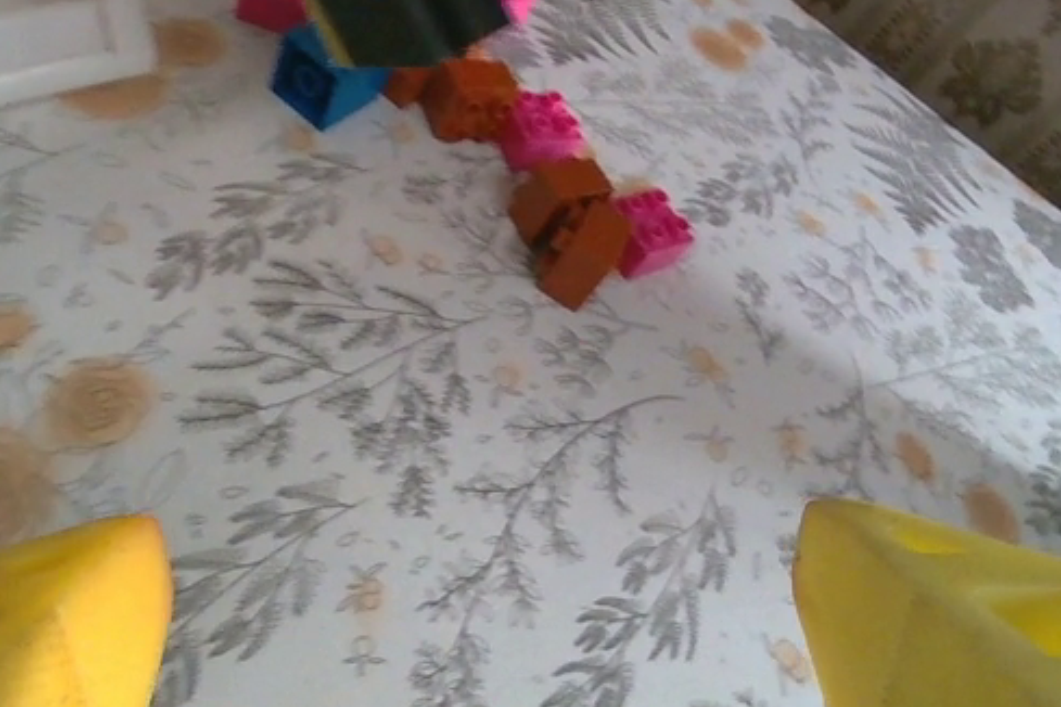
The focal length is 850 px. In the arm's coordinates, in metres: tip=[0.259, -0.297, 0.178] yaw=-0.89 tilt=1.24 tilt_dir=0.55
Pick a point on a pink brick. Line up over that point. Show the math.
Pink brick: pixel (662, 235)
Going straight down, the gripper lands: below the image
Offset right in the image ≈ 0.135 m
Offset up in the image ≈ 0.211 m
Image right, in the arm's axes = (cos(yaw), sin(yaw)) = (cos(-0.89), sin(-0.89)) = (0.629, -0.777)
Image up, in the arm's axes = (-sin(yaw), cos(yaw)) = (0.777, 0.629)
Move = offset right × image right + offset up × image up = 0.135 × (0.629, -0.777) + 0.211 × (0.777, 0.629) = (0.249, 0.028) m
Target = tip + move = (0.259, -0.297) + (0.249, 0.028) = (0.508, -0.269) m
Distance to move = √(0.249² + 0.028²) = 0.251 m
Lined up to begin with (within 0.02 m)? 0.251 ≥ 0.02, so no
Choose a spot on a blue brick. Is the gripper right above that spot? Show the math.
Blue brick: pixel (324, 90)
Going straight down, the gripper lands: below the image
Offset right in the image ≈ -0.016 m
Offset up in the image ≈ 0.247 m
Image right, in the arm's axes = (cos(yaw), sin(yaw)) = (cos(-0.89), sin(-0.89)) = (0.629, -0.777)
Image up, in the arm's axes = (-sin(yaw), cos(yaw)) = (0.777, 0.629)
Move = offset right × image right + offset up × image up = -0.016 × (0.629, -0.777) + 0.247 × (0.777, 0.629) = (0.182, 0.168) m
Target = tip + move = (0.259, -0.297) + (0.182, 0.168) = (0.441, -0.129) m
Distance to move = √(0.182² + 0.168²) = 0.248 m
Lined up (within 0.02 m)? 0.248 ≥ 0.02, so no
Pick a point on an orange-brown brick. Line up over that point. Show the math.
Orange-brown brick: pixel (469, 98)
Going straight down, the gripper lands: below the image
Offset right in the image ≈ 0.044 m
Offset up in the image ≈ 0.256 m
Image right, in the arm's axes = (cos(yaw), sin(yaw)) = (cos(-0.89), sin(-0.89)) = (0.629, -0.777)
Image up, in the arm's axes = (-sin(yaw), cos(yaw)) = (0.777, 0.629)
Move = offset right × image right + offset up × image up = 0.044 × (0.629, -0.777) + 0.256 × (0.777, 0.629) = (0.227, 0.127) m
Target = tip + move = (0.259, -0.297) + (0.227, 0.127) = (0.486, -0.170) m
Distance to move = √(0.227² + 0.127²) = 0.260 m
Lined up to begin with (within 0.02 m)? 0.260 ≥ 0.02, so no
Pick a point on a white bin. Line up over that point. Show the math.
White bin: pixel (35, 18)
Going straight down, the gripper lands: below the image
Offset right in the image ≈ -0.116 m
Offset up in the image ≈ 0.207 m
Image right, in the arm's axes = (cos(yaw), sin(yaw)) = (cos(-0.89), sin(-0.89)) = (0.629, -0.777)
Image up, in the arm's axes = (-sin(yaw), cos(yaw)) = (0.777, 0.629)
Move = offset right × image right + offset up × image up = -0.116 × (0.629, -0.777) + 0.207 × (0.777, 0.629) = (0.088, 0.220) m
Target = tip + move = (0.259, -0.297) + (0.088, 0.220) = (0.347, -0.077) m
Distance to move = √(0.088² + 0.220²) = 0.237 m
Lined up to begin with (within 0.02 m)? 0.237 ≥ 0.02, so no
